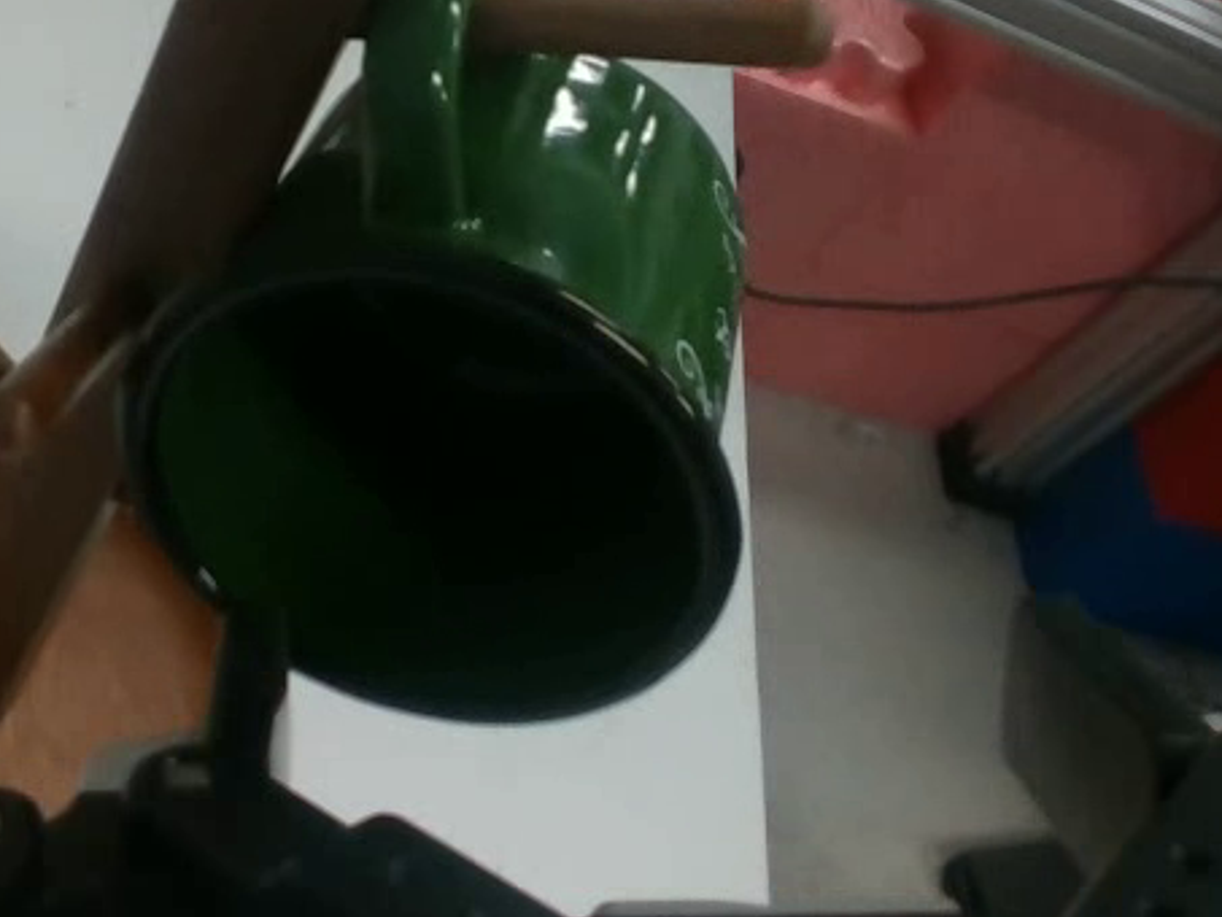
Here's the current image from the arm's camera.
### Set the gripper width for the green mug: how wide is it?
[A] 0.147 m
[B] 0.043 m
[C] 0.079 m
C

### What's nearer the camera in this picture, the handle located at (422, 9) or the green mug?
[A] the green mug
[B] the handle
B

